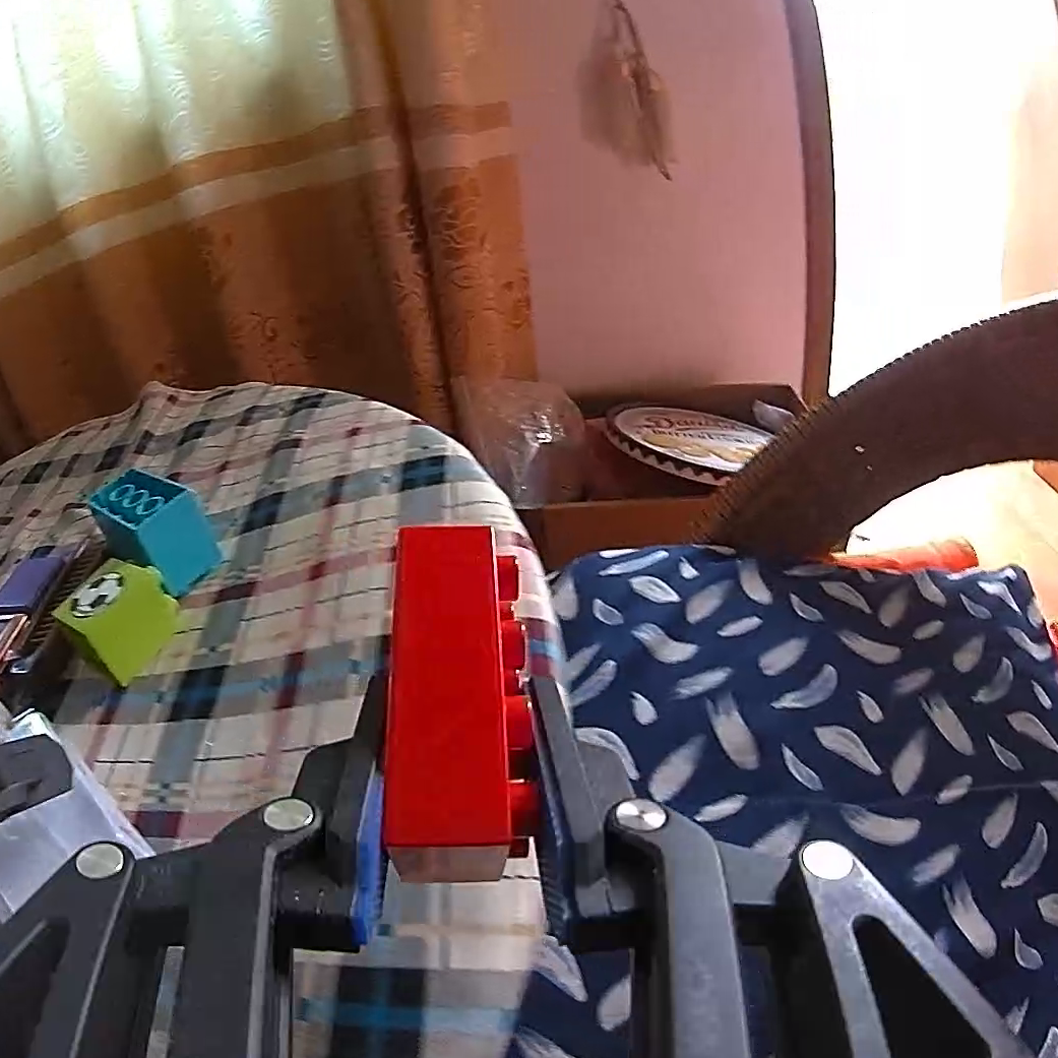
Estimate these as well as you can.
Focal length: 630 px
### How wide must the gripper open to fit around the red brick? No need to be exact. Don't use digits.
two centimetres

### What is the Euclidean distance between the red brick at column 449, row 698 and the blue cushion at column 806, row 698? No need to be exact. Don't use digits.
twenty centimetres

